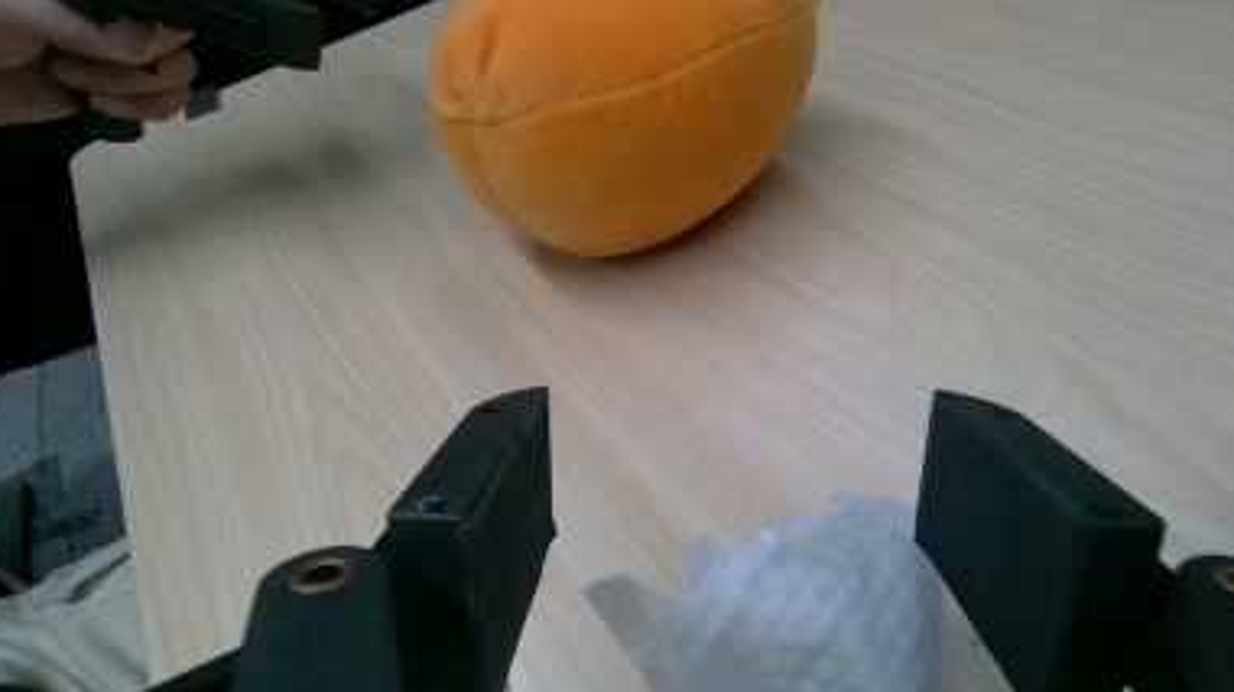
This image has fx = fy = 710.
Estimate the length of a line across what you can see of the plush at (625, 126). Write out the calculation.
Physical size ≈ 11.7 cm
Edges: (436, 126), (787, 126)
Apparent size = 787 - 436 = 351 px
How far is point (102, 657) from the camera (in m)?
0.306
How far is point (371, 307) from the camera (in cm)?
28.1
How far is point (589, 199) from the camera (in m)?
0.226
